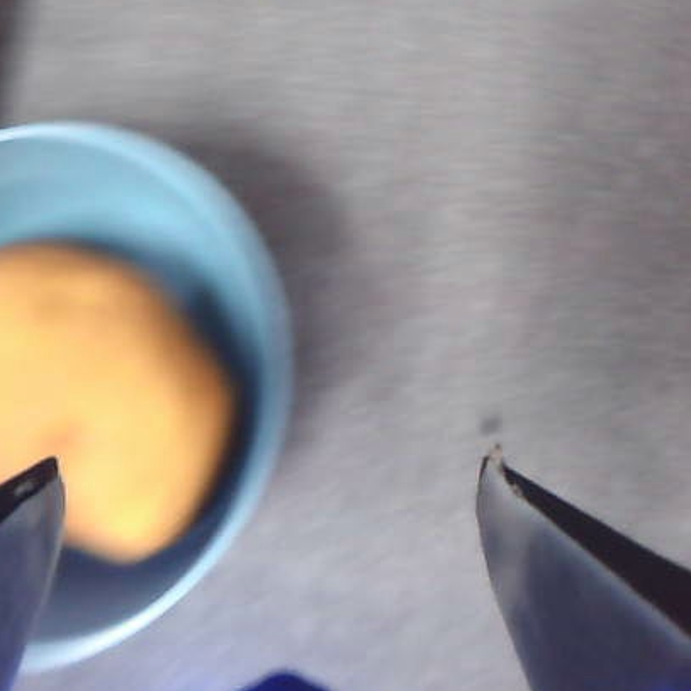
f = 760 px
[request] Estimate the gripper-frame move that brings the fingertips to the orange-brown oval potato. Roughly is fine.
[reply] 5 centimeters left / 0 centimeters up / 5 centimeters forward
